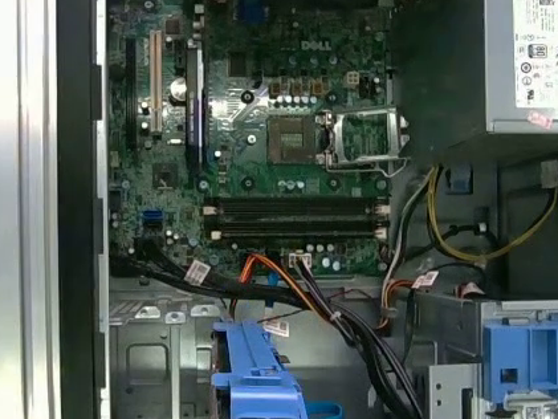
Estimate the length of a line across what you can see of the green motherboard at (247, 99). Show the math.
Physical size ≈ 20.6 cm
Edge pixels: (246, 251), (249, 15)
Size in the image = √((249 − 246)² + (251 − 15)²) = 236 px
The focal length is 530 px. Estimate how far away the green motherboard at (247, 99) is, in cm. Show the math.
Distance = focal length × physical size / size in the image = 530 × 20.6 / 236 = 46.3 cm
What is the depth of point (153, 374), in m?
0.467
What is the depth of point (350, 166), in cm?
46.2
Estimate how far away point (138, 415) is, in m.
0.464
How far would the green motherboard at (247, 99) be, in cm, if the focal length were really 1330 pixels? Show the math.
Distance = focal length × physical size / size in the image = 1330 × 20.6 / 236 = 116.1 cm
